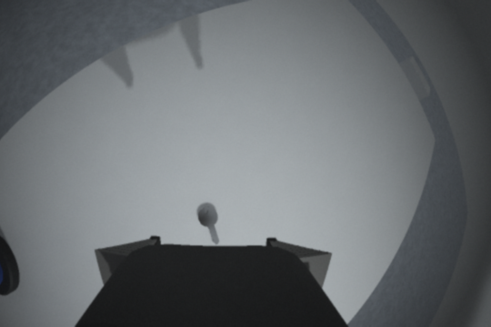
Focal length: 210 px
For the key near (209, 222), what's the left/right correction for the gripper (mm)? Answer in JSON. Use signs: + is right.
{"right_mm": -5}

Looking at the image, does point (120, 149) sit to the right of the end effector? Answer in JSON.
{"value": false}

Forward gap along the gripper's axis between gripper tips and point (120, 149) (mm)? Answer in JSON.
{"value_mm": 100}

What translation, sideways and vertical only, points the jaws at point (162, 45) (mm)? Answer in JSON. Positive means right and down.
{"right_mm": -73, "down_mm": -204}

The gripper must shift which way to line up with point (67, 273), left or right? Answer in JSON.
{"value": "left"}

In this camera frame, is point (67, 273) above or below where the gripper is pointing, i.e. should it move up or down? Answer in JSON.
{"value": "down"}

